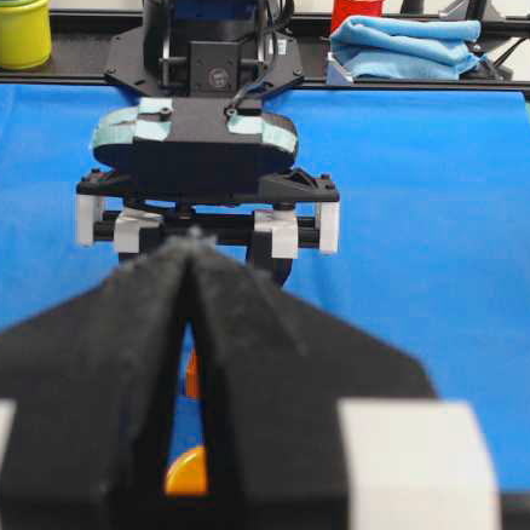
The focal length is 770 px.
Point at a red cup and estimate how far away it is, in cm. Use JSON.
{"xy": [359, 0], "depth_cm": 96.1}
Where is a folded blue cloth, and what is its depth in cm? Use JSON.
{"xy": [408, 47], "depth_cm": 89.1}
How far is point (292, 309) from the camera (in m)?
0.086
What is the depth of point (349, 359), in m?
0.072
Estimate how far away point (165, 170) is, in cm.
39.7
